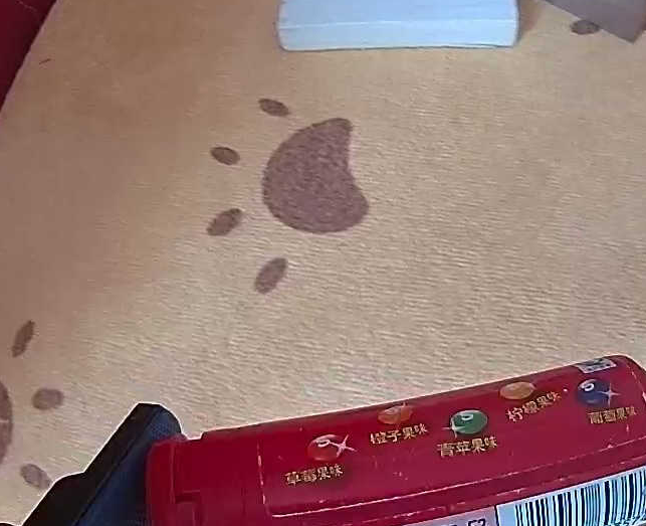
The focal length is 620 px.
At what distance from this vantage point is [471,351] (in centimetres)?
18.1

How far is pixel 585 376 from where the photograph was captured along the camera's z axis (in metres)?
0.10

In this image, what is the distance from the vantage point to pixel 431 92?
0.708 ft

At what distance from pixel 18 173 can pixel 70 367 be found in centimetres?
9.0

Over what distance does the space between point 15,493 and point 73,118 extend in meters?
0.15

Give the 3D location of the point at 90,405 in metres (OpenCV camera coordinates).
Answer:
(-0.080, 0.048, 0.197)

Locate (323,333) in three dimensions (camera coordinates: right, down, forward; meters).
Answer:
(0.000, 0.022, 0.192)

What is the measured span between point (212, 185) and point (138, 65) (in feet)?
0.24

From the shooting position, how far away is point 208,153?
8.78 inches

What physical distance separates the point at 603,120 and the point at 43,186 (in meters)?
0.22

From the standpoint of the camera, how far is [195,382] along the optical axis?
194 millimetres

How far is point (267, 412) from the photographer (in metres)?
0.19

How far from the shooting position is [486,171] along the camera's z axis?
0.659 ft

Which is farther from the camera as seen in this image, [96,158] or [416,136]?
[96,158]

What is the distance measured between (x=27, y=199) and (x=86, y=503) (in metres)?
0.18

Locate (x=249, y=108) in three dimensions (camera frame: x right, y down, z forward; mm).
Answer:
(-28, -58, 227)

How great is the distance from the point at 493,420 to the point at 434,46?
16.5 cm

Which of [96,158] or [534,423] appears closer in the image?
[534,423]

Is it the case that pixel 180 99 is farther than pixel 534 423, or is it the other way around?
pixel 180 99

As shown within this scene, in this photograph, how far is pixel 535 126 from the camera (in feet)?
0.67

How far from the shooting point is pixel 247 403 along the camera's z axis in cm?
18.8

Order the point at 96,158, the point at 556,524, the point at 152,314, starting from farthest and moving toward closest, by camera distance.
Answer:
the point at 96,158 → the point at 152,314 → the point at 556,524

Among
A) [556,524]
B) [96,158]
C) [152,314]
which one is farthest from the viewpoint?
[96,158]
